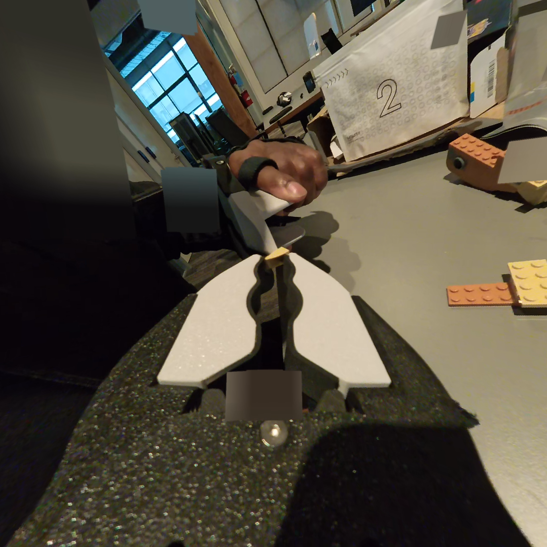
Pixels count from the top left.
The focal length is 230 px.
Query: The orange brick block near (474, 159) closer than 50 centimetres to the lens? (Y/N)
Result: Y.
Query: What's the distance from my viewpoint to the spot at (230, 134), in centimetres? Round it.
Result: ~206 centimetres.
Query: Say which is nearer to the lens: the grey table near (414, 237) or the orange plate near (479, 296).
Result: The orange plate.
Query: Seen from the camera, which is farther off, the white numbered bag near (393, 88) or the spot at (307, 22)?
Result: The spot at (307, 22).
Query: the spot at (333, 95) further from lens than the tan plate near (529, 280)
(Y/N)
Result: Y.
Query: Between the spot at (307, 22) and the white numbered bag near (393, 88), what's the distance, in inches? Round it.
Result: ~85 inches.
